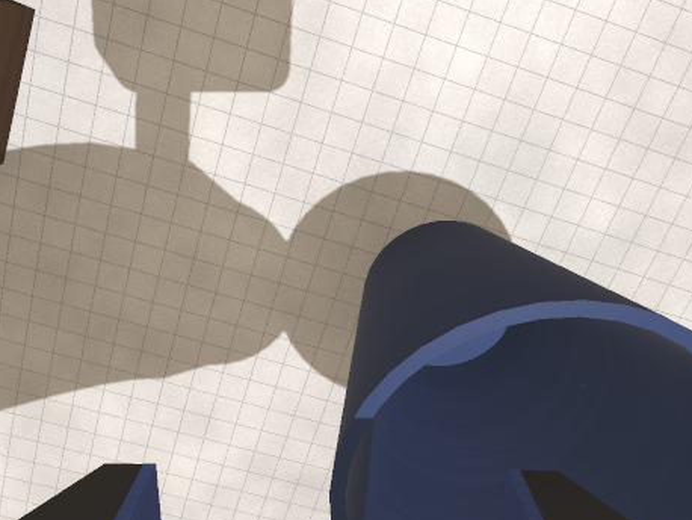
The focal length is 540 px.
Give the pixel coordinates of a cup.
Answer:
(517, 396)

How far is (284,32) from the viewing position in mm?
158

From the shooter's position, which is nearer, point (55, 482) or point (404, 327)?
point (404, 327)

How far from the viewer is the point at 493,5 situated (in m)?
0.158

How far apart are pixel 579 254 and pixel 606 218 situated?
0.015 meters

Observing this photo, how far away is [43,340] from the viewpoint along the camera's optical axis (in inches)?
7.45

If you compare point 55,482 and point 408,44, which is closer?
point 408,44

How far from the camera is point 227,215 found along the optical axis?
176 mm

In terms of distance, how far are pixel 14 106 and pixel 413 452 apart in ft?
0.518

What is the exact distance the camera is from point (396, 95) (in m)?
0.165

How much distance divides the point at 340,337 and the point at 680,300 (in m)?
0.121

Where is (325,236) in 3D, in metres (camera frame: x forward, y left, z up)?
(0.180, 0.007, 0.008)

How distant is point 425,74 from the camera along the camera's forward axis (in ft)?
0.537

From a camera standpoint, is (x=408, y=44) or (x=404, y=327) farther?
(x=408, y=44)

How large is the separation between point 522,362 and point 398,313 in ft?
0.265

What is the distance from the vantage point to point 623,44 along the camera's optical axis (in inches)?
6.40

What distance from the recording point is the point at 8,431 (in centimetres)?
20.1

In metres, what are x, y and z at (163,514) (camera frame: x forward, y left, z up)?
(0.216, 0.074, -0.103)
